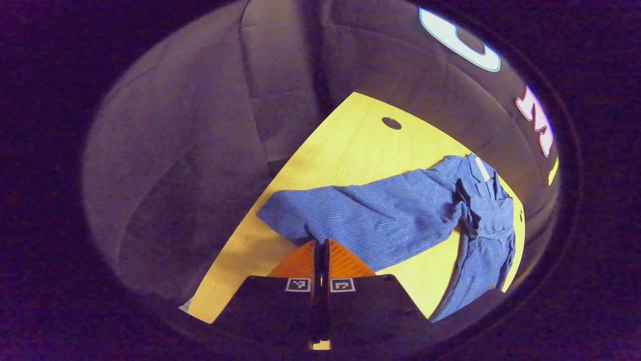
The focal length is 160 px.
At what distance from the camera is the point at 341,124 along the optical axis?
1.118ft

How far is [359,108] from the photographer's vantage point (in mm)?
377

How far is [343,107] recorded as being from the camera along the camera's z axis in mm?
380

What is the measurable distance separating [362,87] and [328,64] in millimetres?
121

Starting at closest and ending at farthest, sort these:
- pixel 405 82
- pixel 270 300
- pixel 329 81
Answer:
pixel 270 300
pixel 405 82
pixel 329 81

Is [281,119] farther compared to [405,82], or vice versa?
[281,119]

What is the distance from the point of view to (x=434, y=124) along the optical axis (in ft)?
1.188

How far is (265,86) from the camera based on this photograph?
0.374 meters

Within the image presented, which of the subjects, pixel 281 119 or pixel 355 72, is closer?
pixel 355 72

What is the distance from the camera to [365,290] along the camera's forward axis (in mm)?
62

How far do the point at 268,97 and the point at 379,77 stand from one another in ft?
1.088

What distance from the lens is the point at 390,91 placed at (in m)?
0.333

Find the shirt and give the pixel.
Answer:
[401,215]

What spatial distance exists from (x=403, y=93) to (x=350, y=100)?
153mm

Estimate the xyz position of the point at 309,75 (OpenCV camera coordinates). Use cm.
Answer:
(-3.3, -35.2, 35.8)

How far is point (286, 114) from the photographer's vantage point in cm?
48.9

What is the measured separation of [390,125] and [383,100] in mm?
94

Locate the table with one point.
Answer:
(350, 146)

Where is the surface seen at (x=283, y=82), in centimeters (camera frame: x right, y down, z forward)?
(-11.0, -33.7, 37.1)
